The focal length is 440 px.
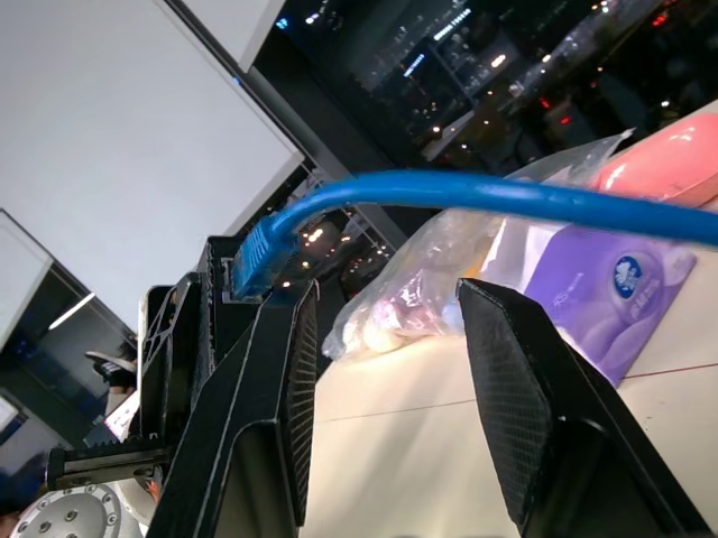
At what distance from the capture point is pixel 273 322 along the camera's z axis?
76 mm

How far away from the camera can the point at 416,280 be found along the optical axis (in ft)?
1.780

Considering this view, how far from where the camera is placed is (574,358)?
68 millimetres

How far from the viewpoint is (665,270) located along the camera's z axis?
30.4 cm

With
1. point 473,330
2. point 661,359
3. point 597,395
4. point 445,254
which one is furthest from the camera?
point 445,254

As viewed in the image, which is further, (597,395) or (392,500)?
(392,500)

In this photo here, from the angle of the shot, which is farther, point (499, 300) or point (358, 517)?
point (358, 517)

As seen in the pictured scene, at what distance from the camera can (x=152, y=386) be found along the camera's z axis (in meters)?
0.132

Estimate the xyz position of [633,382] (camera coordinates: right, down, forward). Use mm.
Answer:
(171, 70, 270)

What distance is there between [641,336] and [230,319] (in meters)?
0.284

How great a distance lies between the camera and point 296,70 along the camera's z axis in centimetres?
88.8

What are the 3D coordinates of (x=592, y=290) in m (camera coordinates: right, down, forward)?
(0.153, 0.014, 0.282)

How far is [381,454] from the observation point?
16.54 inches

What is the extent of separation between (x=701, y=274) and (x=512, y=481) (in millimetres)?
306

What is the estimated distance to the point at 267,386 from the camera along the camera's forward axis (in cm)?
6.4

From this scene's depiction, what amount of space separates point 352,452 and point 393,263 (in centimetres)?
39.2

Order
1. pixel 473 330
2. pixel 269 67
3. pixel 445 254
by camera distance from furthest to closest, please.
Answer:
pixel 269 67 > pixel 445 254 > pixel 473 330

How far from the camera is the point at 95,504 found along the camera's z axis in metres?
0.222

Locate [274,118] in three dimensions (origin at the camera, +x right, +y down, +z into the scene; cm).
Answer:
(-15.5, -29.7, 87.5)

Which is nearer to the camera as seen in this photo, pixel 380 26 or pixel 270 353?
pixel 270 353

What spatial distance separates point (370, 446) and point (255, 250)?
40.1 centimetres

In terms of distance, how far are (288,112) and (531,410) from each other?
2.914ft

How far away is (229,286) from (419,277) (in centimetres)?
44.7
